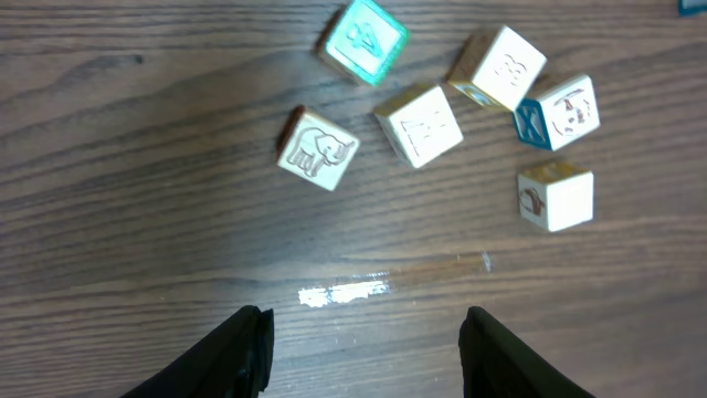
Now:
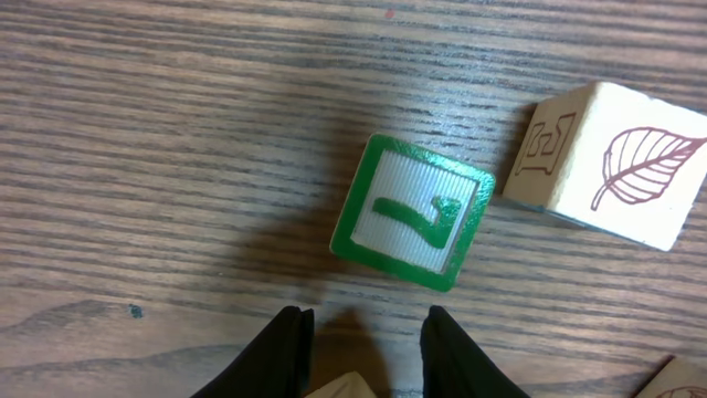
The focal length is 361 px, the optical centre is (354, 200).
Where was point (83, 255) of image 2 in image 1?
[87, 21]
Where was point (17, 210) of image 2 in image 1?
out of view
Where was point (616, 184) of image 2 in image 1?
out of view
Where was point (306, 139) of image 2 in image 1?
out of view
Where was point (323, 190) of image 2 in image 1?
out of view
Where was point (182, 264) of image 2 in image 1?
[165, 17]
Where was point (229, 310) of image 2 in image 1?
[204, 46]
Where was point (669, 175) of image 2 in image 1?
out of view
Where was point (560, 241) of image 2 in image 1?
out of view
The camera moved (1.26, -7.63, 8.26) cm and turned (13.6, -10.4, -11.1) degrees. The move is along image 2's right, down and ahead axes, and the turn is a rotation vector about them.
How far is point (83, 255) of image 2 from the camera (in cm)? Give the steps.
In image 1: (87, 21)
Lens distortion: small
Without the rotation = (87, 21) rotated by (-13.6, 10.4, 11.1) degrees = (219, 96)
Parallax in y = 96 - 255 = -159 px
Pixels from centre = 96 - 200 = -104 px
Depth = (focal length * move down - pixels from centre * move ahead) / parallax = (361 * (-7.63) - (-104) * 8.26) / (-159) = (-2754.43 - (-859.04)) / (-159) = -1895.39 / (-159) = 11.9 cm
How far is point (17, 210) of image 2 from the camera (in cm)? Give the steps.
In image 1: out of view, so can't triangulate
Estimated depth ~ 11.6 cm
